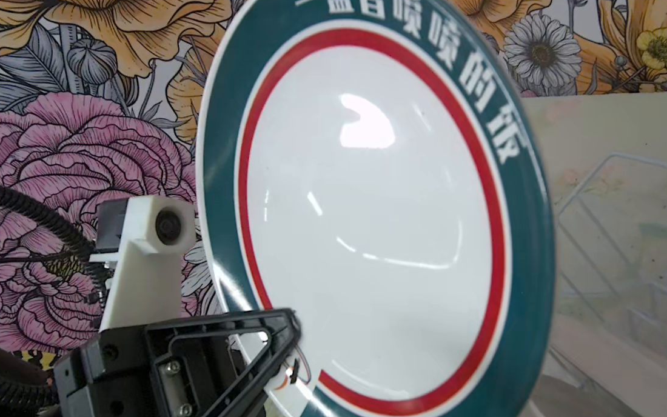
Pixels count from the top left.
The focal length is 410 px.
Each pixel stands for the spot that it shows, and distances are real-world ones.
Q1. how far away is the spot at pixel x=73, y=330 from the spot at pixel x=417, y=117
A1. 630 millimeters

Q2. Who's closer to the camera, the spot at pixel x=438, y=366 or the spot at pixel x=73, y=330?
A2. the spot at pixel x=438, y=366

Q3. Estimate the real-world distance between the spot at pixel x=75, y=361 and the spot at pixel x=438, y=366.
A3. 170 millimeters

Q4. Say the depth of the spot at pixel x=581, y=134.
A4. 521 millimeters

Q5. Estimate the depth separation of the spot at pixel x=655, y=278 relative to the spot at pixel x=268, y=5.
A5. 183 millimeters

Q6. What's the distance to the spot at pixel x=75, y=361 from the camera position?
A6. 201 millimeters

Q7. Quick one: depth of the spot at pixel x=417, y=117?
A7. 131 millimeters

